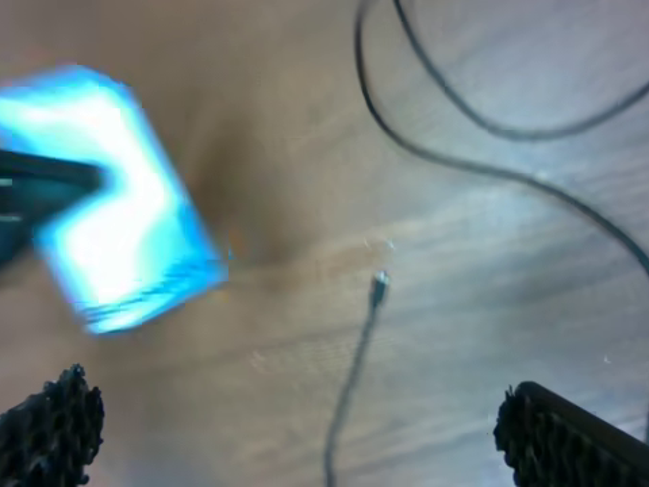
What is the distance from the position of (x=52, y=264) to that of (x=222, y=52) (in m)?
0.335

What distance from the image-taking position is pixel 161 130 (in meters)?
0.460

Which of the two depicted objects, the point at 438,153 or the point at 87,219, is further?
the point at 438,153

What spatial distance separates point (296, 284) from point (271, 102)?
172 millimetres

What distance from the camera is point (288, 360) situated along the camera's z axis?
410mm

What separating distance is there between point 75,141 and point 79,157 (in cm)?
1.0

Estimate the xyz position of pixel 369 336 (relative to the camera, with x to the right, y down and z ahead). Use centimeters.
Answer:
(3.9, 8.0, 37.9)

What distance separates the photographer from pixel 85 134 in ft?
0.808

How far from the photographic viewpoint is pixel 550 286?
0.326 metres

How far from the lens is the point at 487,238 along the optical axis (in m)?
0.342

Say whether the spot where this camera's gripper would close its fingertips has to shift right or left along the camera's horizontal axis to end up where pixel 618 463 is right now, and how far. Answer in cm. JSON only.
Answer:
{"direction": "right", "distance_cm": 4.6}

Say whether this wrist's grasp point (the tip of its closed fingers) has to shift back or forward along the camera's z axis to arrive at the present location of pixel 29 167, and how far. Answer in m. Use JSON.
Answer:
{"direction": "forward", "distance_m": 0.127}

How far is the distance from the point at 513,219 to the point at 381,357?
0.505 feet

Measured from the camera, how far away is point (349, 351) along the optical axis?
1.268ft

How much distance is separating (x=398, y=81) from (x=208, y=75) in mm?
194

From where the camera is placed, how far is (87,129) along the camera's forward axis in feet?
0.810

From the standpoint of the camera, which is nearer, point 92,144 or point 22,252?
point 22,252

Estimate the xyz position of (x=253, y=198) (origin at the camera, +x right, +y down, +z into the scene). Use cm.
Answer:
(-6.8, -4.3, 41.9)

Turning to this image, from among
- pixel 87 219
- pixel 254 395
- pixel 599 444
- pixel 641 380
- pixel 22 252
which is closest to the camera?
pixel 599 444

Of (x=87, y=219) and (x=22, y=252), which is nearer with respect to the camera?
(x=22, y=252)

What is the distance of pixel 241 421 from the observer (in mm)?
431

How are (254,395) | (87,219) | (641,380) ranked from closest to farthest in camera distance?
(87,219), (641,380), (254,395)

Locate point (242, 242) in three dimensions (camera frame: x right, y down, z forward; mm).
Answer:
(-80, -1, 425)

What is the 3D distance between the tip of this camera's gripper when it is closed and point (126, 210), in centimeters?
20.1

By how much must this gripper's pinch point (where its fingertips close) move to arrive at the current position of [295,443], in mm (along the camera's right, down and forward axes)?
(-24, 152, 315)

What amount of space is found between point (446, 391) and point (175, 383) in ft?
0.918

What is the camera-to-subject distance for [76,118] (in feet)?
0.804
